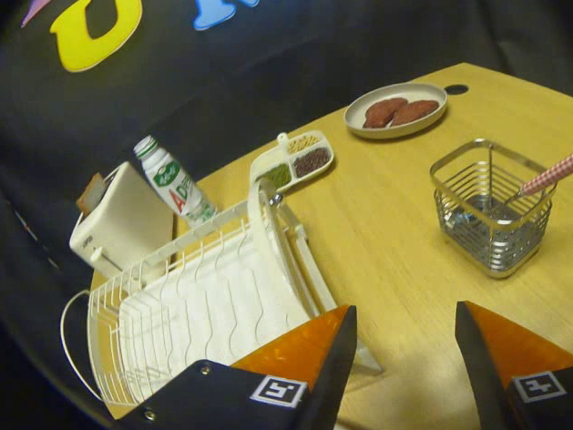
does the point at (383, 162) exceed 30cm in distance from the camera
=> yes
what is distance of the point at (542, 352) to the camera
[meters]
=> ~0.065m
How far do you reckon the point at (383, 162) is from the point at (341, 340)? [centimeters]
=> ~33.6cm
